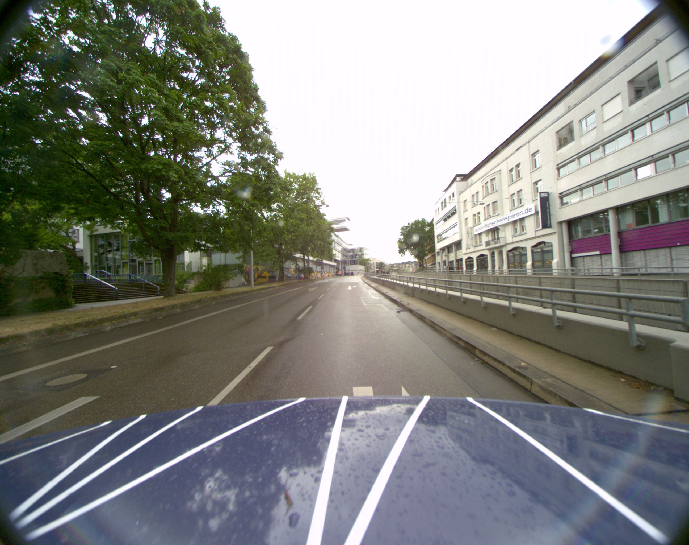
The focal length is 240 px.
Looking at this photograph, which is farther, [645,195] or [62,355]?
[645,195]

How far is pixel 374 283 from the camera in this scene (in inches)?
1079

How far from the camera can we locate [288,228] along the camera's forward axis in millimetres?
25056

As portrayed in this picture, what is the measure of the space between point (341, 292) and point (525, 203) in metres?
27.3

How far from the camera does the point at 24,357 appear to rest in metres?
5.63

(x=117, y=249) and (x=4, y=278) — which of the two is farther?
(x=117, y=249)

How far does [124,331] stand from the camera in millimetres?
7948

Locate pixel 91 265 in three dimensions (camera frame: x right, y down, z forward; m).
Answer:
(-37.11, -1.32, 35.24)

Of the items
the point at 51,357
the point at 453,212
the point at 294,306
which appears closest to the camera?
the point at 51,357

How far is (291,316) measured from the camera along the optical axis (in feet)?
31.1

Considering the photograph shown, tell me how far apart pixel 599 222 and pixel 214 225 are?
37183 mm

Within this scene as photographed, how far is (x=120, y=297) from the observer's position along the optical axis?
19831 mm

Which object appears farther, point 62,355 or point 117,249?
point 117,249

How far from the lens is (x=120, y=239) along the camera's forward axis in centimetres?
4185

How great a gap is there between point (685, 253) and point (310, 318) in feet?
86.6

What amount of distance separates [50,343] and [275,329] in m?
5.57

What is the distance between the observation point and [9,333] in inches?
260

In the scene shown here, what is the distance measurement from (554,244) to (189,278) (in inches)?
1554

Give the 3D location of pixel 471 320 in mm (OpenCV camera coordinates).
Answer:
(3241, 1174, 6264)

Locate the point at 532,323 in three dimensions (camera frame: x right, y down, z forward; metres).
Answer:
(3.24, 0.84, 4.19)

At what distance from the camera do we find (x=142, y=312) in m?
9.85

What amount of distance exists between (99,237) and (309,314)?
43343 mm

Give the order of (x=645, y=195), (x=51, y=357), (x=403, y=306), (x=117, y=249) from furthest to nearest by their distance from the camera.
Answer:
(x=117, y=249) > (x=645, y=195) > (x=403, y=306) > (x=51, y=357)
